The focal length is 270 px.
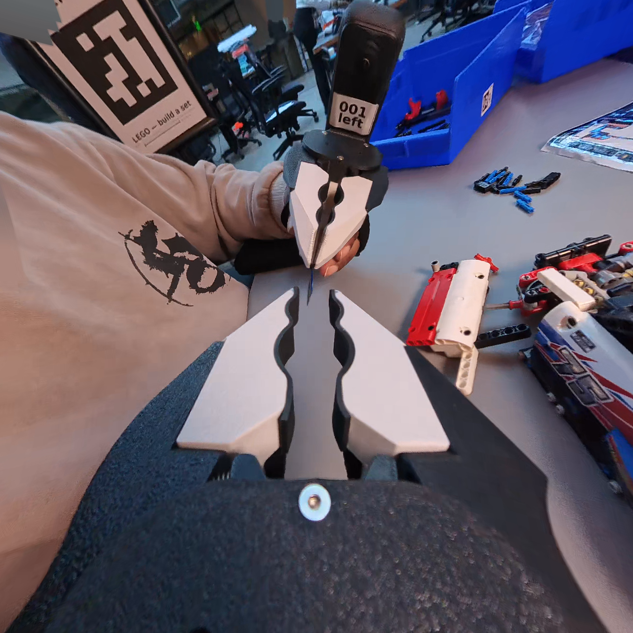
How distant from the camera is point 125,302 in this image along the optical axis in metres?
0.266

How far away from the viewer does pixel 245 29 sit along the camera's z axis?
4.290 meters

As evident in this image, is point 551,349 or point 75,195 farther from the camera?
point 75,195

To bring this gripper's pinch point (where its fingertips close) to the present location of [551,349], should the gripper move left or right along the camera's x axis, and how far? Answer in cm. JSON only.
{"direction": "right", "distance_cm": 14.7}

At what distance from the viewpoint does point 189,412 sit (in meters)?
0.070

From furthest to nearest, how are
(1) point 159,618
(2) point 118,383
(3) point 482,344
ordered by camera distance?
1. (2) point 118,383
2. (3) point 482,344
3. (1) point 159,618

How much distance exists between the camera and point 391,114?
0.547m

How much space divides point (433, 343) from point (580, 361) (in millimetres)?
81

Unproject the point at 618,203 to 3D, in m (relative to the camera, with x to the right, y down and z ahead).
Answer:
(0.273, -0.102, 0.240)

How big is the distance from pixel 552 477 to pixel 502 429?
0.031 m

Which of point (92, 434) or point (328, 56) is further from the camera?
point (328, 56)

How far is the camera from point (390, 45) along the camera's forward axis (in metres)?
0.180

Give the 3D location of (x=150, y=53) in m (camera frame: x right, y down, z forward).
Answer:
(-0.346, -0.546, 0.552)

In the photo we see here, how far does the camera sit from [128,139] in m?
0.611

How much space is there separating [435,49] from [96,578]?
0.768m

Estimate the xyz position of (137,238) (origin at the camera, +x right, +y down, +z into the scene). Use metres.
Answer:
(-0.212, -0.092, 0.315)

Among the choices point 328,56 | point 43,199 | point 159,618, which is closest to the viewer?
point 159,618

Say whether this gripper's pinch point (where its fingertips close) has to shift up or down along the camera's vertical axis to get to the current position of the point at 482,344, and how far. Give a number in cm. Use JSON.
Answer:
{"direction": "down", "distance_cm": 3.5}

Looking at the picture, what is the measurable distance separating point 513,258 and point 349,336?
0.769 ft

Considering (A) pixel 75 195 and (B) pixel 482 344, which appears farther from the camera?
(A) pixel 75 195

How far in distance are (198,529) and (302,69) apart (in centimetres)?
597.5

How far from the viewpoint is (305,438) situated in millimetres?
216

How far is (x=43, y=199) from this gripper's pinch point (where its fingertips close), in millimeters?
303

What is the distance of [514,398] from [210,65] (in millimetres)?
5359

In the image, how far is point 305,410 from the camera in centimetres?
23.1

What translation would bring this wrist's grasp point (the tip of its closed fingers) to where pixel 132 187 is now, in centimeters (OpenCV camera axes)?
(-24.7, -15.9, 20.5)

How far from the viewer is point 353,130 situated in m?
0.247
